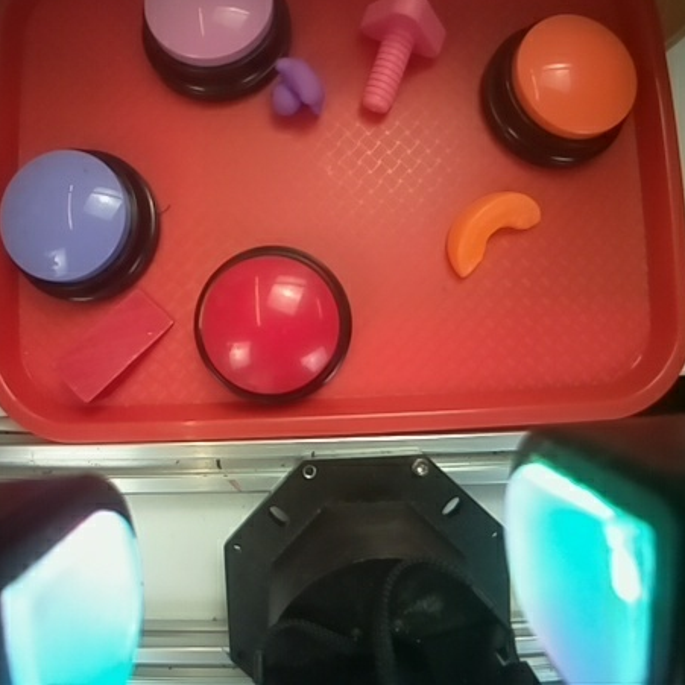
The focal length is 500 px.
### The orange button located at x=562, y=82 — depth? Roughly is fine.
27 cm

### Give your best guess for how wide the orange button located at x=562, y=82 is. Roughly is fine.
7 cm

